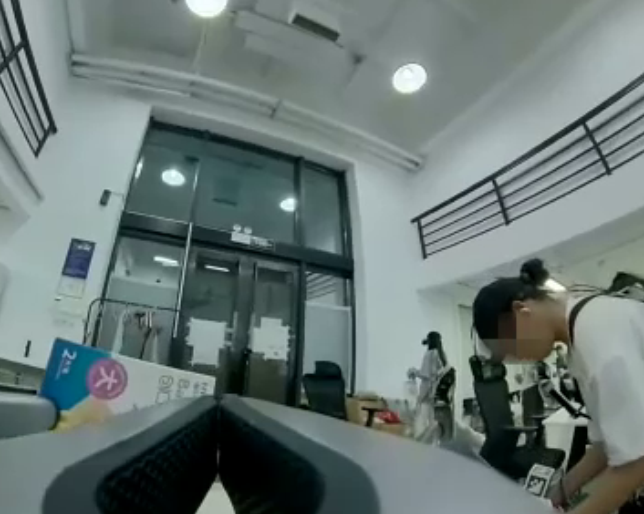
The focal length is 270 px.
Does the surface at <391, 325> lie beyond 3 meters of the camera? Yes.
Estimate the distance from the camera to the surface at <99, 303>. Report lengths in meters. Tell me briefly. Estimated at 2.25 meters.
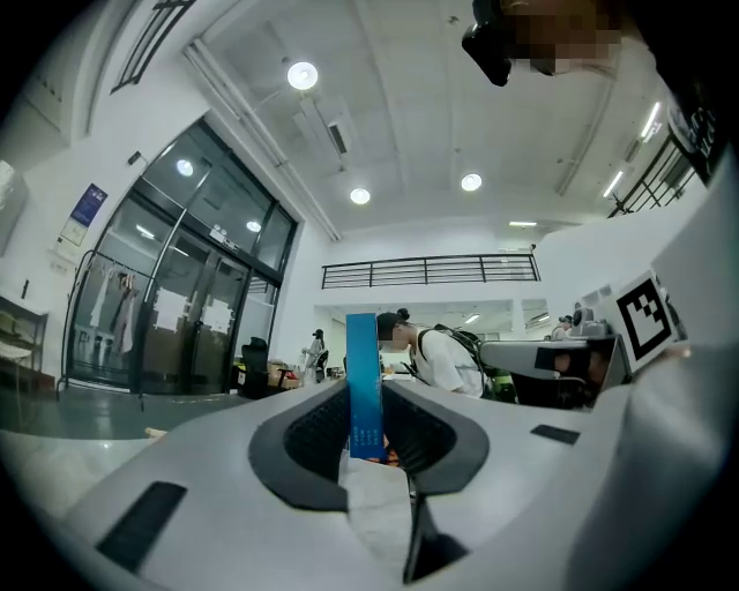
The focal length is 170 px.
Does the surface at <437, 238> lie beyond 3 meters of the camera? Yes.
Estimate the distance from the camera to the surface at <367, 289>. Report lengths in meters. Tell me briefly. Estimated at 4.55 meters.
